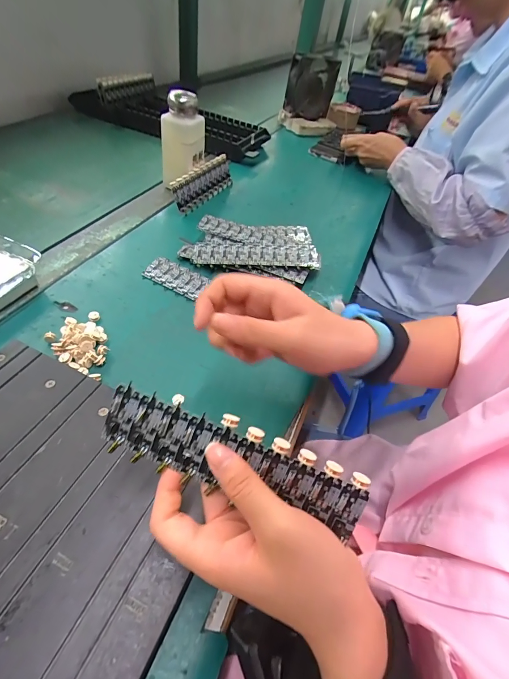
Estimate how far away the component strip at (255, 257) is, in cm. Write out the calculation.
Endpoints: (192, 253), (319, 258)
True span ~ 16.3 cm
Span in pixels = sqrt((319 - 192)**2 + (258 - 253)**2) = 127 px
Focal length ~ 320 px
Distance from the camera = focal length * true span / span in pixels = 320 * 16.3 / 127 = 41.1 cm
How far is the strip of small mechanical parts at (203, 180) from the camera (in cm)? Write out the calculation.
Endpoints: (174, 200), (229, 164)
True span ~ 10.2 cm
Span in pixels = sqrt((229 - 174)**2 + (200 - 164)**2) = 66 px
Distance from the camera = focal length * true span / span in pixels = 320 * 10.2 / 66 = 49.5 cm
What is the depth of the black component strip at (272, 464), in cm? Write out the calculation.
Endpoints: (108, 409), (364, 506)
True span ~ 15.7 cm
Span in pixels = sqrt((364 - 108)**2 + (506 - 409)**2) = 274 px
Distance from the camera = focal length * true span / span in pixels = 320 * 15.7 / 274 = 18.3 cm
